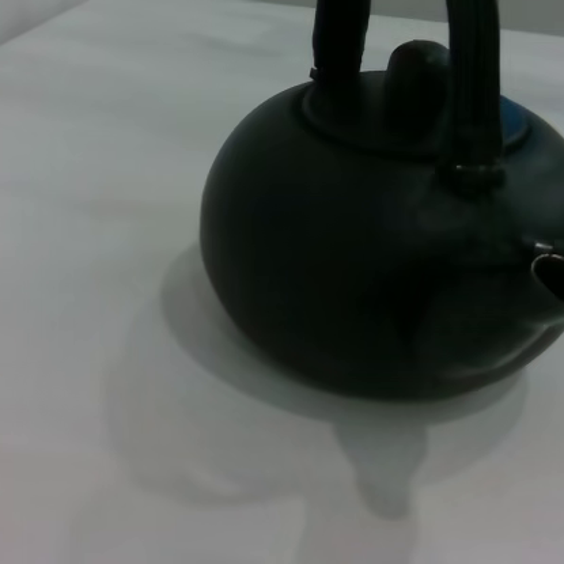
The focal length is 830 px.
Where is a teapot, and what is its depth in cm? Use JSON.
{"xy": [381, 265], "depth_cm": 23.7}
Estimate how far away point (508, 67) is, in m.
0.585
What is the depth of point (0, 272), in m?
0.350
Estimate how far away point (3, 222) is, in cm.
38.8
